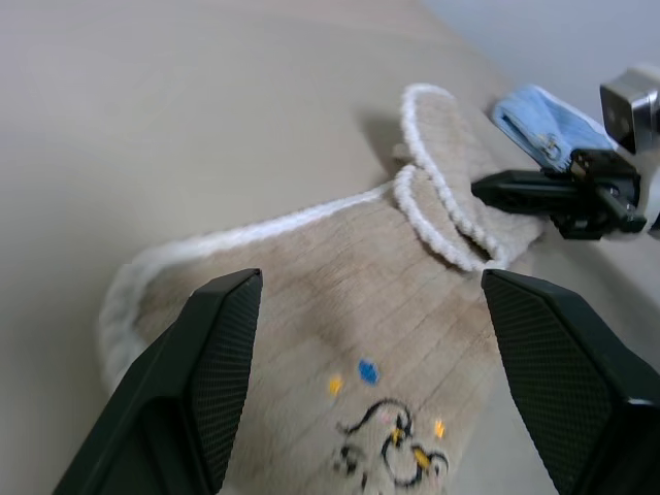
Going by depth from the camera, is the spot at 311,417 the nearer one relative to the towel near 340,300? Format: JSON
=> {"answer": true}
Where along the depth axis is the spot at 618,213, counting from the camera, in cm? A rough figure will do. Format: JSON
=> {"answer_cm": 26}
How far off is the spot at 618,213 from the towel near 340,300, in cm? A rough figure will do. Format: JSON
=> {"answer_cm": 20}
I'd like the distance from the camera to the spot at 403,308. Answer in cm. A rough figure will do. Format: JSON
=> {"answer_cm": 20}
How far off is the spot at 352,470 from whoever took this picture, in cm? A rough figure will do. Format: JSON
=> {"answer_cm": 14}
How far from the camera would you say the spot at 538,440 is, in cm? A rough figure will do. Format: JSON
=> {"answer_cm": 8}
